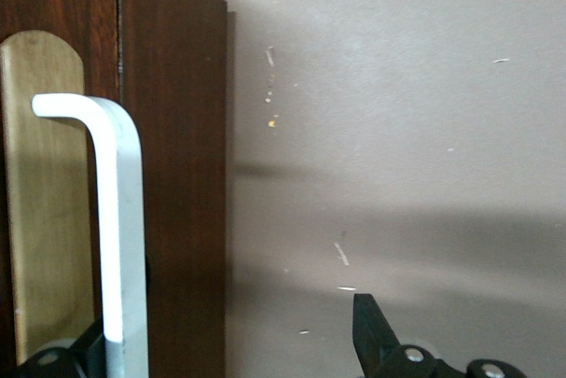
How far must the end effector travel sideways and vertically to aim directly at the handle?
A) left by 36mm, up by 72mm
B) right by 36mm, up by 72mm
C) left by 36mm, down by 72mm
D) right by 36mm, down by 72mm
A)
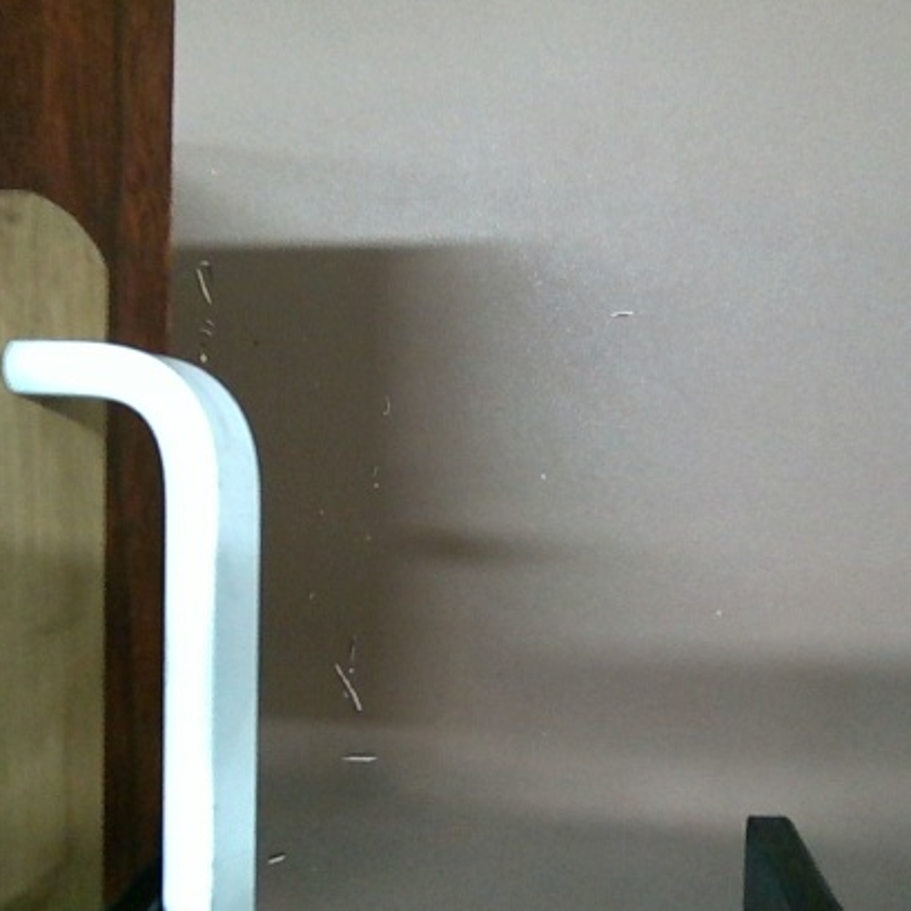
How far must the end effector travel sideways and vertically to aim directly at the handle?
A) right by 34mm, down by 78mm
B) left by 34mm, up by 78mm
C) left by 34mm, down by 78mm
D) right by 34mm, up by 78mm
B)
